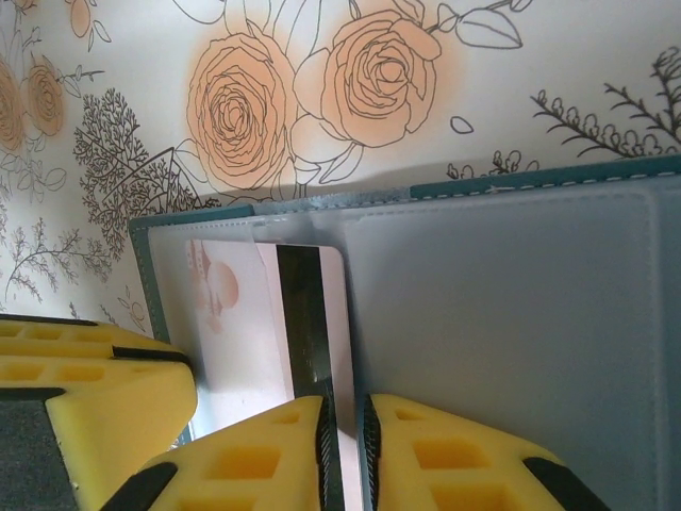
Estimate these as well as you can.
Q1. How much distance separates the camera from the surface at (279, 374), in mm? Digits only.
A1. 105

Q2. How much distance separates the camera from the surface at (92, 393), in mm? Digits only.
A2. 92

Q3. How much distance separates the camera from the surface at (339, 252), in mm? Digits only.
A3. 87

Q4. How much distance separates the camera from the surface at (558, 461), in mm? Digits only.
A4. 62

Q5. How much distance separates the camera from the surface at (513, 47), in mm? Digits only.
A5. 69

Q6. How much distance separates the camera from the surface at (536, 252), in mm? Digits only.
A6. 66

